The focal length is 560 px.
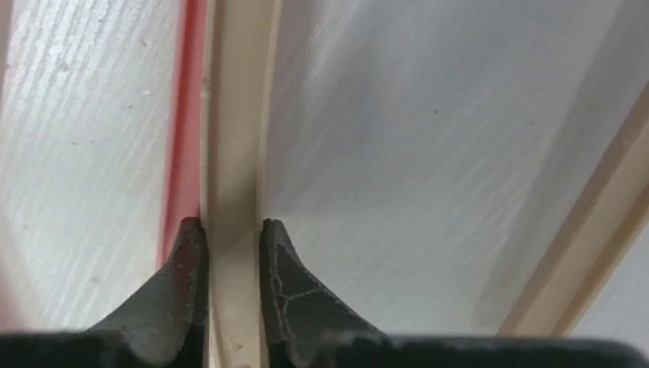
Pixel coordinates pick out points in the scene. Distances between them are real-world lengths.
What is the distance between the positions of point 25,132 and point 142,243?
4.6cm

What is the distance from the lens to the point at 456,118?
149 millimetres

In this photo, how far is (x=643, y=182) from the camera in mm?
157

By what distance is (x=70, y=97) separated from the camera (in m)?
0.140

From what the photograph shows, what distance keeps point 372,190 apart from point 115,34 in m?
0.080

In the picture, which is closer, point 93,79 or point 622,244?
point 93,79

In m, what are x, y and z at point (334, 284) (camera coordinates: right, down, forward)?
(0.002, 0.030, 0.169)

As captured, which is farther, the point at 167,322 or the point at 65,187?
the point at 65,187

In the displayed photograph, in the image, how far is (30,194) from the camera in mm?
151

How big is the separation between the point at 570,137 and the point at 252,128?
8.2 cm

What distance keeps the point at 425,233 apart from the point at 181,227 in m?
0.069

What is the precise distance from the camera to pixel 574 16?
5.50 inches

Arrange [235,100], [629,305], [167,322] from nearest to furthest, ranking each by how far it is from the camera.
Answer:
[167,322]
[235,100]
[629,305]

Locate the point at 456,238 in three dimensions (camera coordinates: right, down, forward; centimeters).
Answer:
(3.6, 1.5, 16.4)

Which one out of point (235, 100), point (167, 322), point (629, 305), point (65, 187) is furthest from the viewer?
point (629, 305)

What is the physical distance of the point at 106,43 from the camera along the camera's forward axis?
134 mm

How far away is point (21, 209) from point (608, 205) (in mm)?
164

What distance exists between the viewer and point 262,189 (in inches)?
5.53

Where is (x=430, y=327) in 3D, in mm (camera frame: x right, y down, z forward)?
(31, 43, 177)

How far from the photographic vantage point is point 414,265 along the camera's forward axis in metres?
0.168

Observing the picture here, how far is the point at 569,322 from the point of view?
173mm

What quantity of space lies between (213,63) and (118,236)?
0.216ft
